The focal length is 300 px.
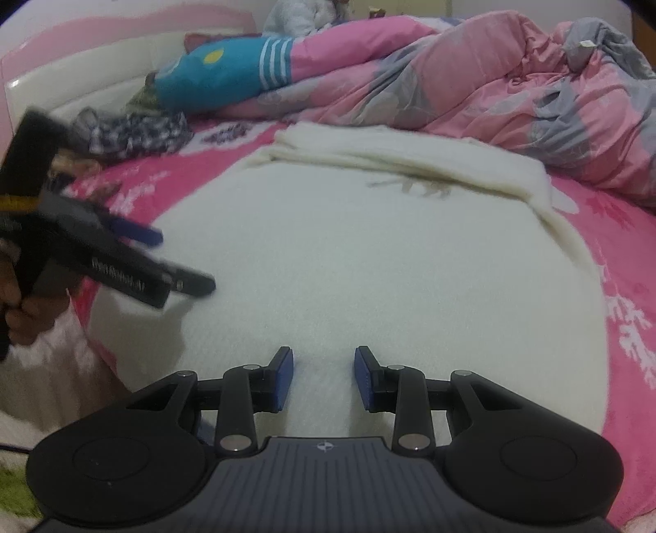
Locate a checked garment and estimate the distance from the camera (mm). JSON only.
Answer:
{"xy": [140, 133], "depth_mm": 591}

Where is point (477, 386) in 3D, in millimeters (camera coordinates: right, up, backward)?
(46, -32, -80)

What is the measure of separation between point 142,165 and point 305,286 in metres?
0.543

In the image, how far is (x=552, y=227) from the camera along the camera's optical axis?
252 mm

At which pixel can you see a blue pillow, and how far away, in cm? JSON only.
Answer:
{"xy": [222, 78], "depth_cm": 61.4}

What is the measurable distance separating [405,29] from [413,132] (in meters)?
0.298

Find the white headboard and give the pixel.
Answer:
[82, 90]

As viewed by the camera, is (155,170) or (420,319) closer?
(420,319)

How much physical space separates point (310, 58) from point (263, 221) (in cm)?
52.6

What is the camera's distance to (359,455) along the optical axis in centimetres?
5.5

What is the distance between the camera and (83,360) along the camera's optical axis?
0.264m

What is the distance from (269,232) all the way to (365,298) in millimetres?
116

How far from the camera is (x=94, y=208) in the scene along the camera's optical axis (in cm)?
20.9

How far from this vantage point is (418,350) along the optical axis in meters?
0.169

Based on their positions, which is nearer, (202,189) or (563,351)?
(563,351)

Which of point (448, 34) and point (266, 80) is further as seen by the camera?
point (266, 80)

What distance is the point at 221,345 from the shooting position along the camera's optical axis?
0.596ft

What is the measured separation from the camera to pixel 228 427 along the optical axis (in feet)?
0.205

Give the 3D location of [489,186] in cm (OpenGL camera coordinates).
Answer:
(20.1, 11.6, -32.4)

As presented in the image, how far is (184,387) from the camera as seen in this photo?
79mm
